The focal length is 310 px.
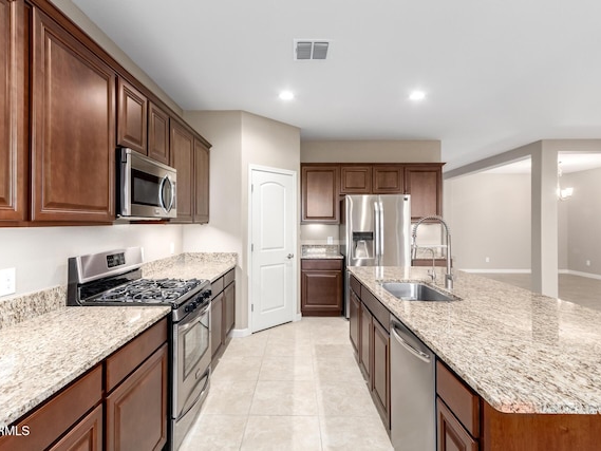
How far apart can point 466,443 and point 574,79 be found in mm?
3592

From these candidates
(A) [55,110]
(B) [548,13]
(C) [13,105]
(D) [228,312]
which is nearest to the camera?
(C) [13,105]

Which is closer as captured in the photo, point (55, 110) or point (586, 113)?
point (55, 110)

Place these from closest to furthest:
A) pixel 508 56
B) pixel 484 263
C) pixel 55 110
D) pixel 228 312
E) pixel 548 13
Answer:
1. pixel 55 110
2. pixel 548 13
3. pixel 508 56
4. pixel 228 312
5. pixel 484 263

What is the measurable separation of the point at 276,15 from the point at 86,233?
1943 mm

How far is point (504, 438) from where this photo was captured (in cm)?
89

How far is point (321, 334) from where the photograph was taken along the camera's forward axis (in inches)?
152

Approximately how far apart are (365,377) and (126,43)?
10.7 ft

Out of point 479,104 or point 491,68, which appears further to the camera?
point 479,104

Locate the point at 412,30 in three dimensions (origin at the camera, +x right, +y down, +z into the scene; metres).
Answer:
(0.80, -1.40, 2.25)

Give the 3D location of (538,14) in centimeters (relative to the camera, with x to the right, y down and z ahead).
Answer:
(156, -139, 209)

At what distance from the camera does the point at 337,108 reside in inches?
147

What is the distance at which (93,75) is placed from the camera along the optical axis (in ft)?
5.27

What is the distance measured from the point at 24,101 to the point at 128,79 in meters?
0.88

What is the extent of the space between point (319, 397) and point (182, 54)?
119 inches

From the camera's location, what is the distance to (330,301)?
14.8ft

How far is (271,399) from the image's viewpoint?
2.43 meters

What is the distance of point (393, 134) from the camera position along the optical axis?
16.0 ft

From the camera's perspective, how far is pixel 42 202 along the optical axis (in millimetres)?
1251

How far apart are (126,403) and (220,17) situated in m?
2.32

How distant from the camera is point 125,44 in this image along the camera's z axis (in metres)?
2.44

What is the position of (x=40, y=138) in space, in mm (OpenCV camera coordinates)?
(-1058, -352, 1240)

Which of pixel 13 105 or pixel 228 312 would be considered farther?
pixel 228 312
